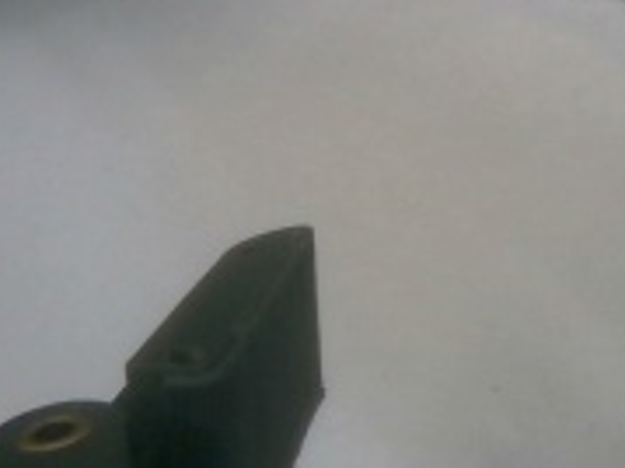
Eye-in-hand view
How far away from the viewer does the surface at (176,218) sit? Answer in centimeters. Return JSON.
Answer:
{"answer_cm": 23.2}
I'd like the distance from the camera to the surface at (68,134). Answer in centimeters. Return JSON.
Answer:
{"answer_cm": 26.5}
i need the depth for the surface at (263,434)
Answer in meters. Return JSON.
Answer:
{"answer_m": 0.079}
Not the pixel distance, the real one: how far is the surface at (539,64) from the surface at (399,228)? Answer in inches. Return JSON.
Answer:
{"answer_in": 2.9}
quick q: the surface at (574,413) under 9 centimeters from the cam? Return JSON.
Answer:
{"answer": false}
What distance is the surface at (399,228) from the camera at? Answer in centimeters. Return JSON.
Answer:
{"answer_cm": 20.8}
